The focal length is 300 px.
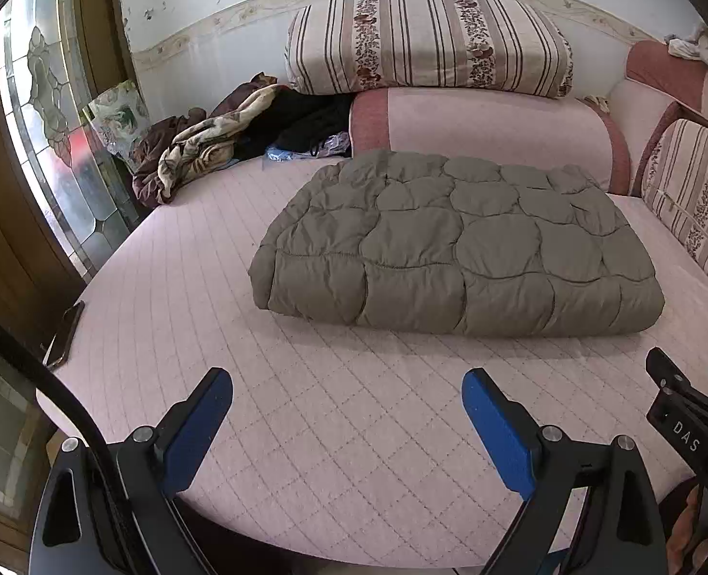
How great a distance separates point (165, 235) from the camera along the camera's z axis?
22.48 inches

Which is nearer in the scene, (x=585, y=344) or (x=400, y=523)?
(x=400, y=523)

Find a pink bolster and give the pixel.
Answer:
[485,128]

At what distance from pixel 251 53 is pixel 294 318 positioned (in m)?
0.94

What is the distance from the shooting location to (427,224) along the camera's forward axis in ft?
0.99

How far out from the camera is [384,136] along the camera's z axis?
0.64 m

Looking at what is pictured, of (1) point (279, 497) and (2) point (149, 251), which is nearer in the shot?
(1) point (279, 497)

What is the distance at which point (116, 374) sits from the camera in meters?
0.32

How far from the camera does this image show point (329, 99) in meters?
0.71

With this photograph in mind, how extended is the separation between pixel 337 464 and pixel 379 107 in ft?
2.37

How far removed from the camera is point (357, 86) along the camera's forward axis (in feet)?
2.09

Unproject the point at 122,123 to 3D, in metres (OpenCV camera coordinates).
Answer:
(-0.813, -0.582, 0.673)

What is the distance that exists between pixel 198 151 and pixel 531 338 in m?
0.88

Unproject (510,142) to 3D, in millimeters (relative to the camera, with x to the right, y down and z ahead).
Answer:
(375, -344, 569)

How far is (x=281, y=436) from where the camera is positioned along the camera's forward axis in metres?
0.25

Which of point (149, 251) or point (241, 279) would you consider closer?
point (241, 279)

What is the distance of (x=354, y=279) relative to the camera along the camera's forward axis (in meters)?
0.28

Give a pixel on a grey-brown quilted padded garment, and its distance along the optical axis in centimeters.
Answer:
(455, 244), 28.9 centimeters

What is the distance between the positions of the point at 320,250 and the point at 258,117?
68.9cm

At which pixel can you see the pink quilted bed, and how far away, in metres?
[330, 428], 0.251 metres

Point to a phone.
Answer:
(62, 334)
